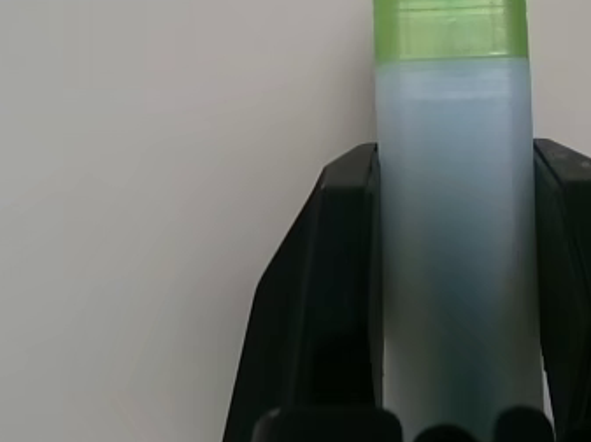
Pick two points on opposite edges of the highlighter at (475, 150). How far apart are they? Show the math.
Actual span ≈ 2.3 cm
Opposite edges: (378, 154), (531, 149)
Span in pixels = sqrt((531 - 378)^2 + (154 - 149)^2) = 153 px
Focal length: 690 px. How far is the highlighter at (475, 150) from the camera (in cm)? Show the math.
Depth = focal length * actual span / span in pixels = 690 * 2.3 / 153 = 10.4 cm
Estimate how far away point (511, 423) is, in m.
0.065
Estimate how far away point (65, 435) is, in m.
0.168
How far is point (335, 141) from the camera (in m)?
0.188
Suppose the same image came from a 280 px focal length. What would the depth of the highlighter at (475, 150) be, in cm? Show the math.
Depth = focal length * actual span / span in pixels = 280 * 2.3 / 153 = 4.2 cm
